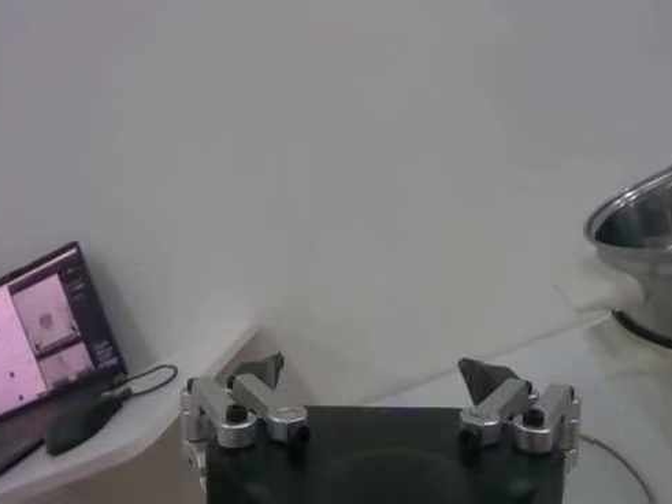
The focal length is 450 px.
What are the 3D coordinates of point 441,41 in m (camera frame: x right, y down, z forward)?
(0.151, -0.299, 0.635)

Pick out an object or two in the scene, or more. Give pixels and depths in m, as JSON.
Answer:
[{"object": "laptop", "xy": [18, 349], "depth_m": 0.865}]

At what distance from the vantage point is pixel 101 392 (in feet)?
2.50

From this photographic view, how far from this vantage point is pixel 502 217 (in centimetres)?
66.0

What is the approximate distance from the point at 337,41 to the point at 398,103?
0.13m

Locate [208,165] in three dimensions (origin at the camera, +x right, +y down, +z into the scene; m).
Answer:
(-0.208, -0.142, 0.749)

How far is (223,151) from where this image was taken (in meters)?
0.74

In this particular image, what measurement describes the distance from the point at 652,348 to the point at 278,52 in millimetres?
617

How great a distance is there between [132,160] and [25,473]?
48.1 cm

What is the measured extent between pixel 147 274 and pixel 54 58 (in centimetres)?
39.4

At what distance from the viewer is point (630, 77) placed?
1.922 ft

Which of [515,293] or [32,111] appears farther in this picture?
[32,111]

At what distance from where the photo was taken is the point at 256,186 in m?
0.74

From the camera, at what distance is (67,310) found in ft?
2.71

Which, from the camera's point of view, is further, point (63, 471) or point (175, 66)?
point (175, 66)

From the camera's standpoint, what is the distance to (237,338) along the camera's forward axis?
0.73 m

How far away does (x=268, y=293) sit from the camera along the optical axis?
768 millimetres

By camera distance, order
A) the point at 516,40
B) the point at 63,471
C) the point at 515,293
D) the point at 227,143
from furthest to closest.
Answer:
the point at 227,143 > the point at 515,293 > the point at 516,40 > the point at 63,471
